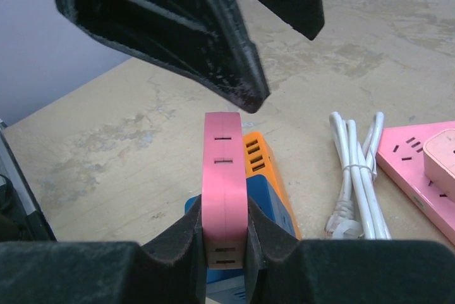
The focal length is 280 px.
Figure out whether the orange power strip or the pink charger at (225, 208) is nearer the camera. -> the pink charger
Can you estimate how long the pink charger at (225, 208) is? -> 6.7 cm
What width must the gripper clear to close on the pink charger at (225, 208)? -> 1.6 cm
